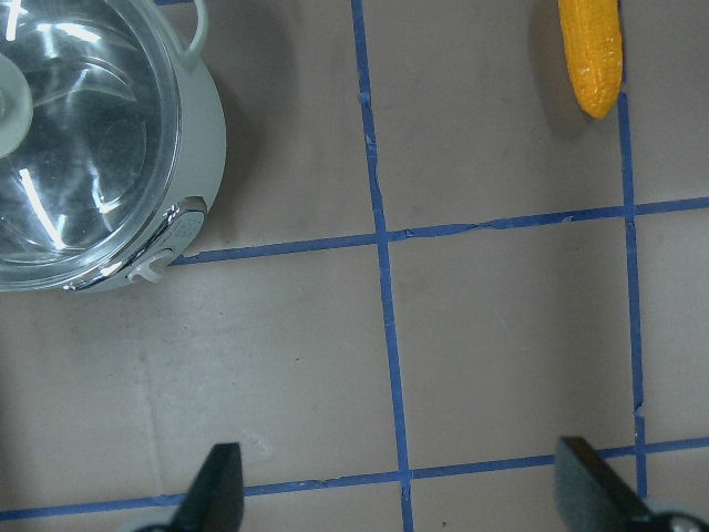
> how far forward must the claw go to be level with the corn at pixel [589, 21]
Still 11.6 in.
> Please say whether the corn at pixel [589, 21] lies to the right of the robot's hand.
Yes.
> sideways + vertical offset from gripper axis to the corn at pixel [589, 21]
Shift 7.3 in right and 9.4 in up.
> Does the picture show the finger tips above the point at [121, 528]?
Yes.
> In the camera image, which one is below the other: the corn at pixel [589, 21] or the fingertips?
In the camera image, the fingertips are below the corn at pixel [589, 21].
